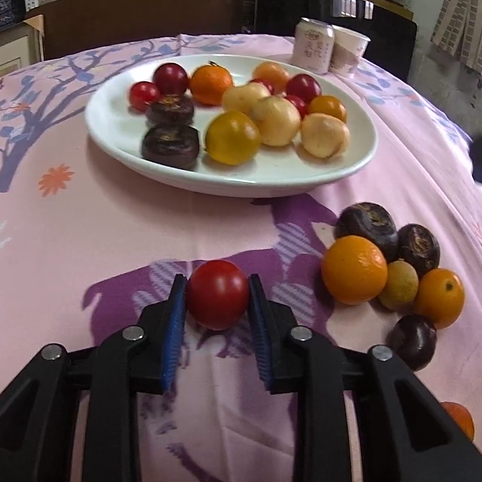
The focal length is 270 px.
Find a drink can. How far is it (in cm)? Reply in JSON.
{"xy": [313, 47], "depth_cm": 34.4}
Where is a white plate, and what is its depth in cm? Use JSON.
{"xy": [286, 162], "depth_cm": 19.7}
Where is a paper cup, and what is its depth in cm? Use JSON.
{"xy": [350, 43], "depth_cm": 33.6}
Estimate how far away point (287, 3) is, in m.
2.077
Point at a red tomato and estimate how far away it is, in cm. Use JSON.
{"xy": [218, 288], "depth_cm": 10.7}
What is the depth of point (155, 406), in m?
0.096
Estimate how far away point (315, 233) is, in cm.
16.4
